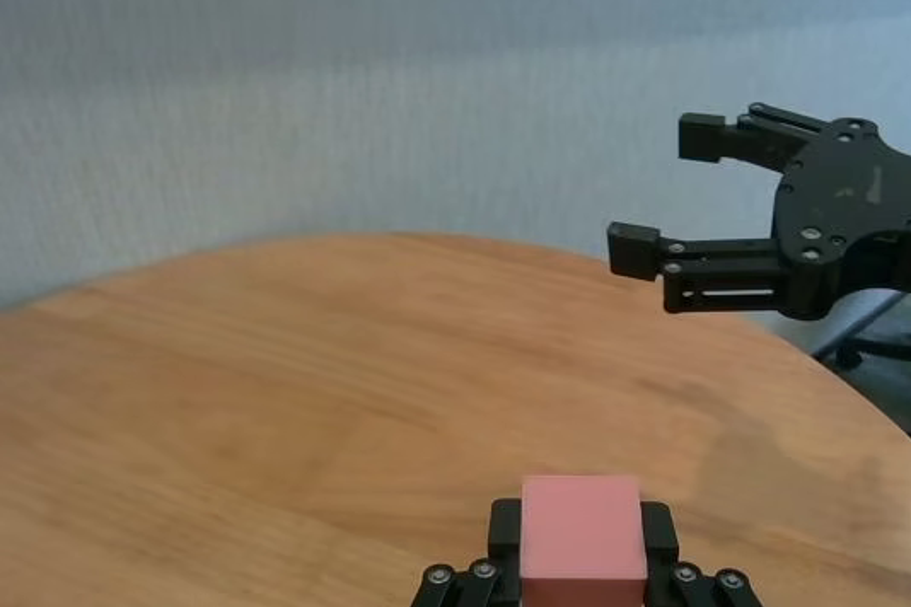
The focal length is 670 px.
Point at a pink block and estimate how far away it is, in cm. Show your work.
Position in the image: (582, 543)
Edge pixels: (521, 555), (644, 555)
Span in pixels = 644 - 521 = 123 px
Physical span: about 2.9 cm
Depth = focal length * physical span / span in pixels = 670 * 2.9 / 123 = 15.8 cm
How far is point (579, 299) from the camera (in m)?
0.482
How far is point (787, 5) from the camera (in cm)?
87.1
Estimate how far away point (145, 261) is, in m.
0.465
